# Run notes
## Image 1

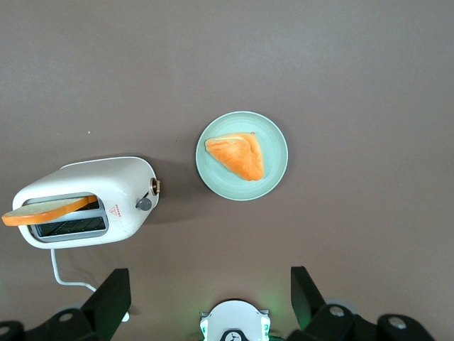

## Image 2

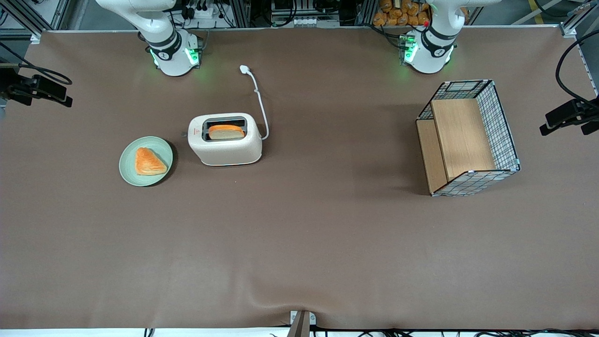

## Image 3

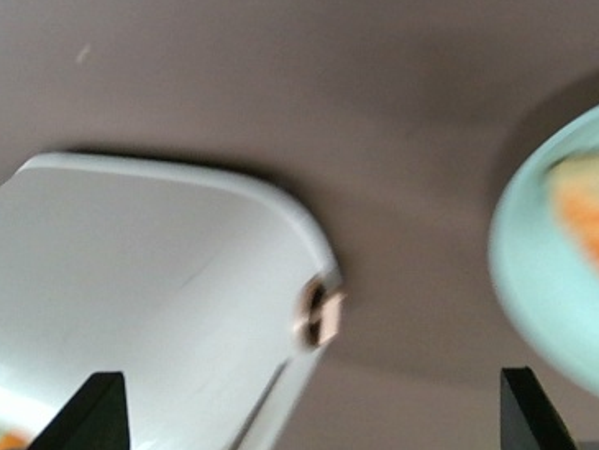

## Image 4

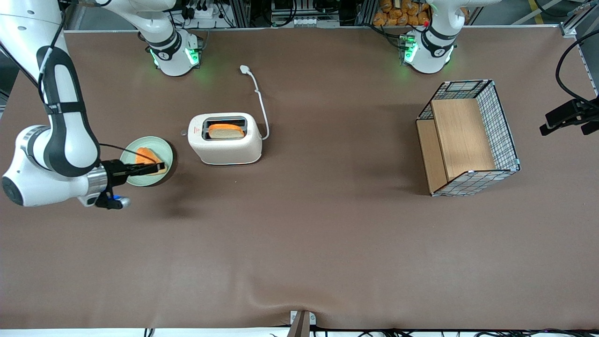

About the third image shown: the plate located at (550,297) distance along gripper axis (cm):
16.1
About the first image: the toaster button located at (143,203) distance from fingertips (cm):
37.2
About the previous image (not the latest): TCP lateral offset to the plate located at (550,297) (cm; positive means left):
-10.5
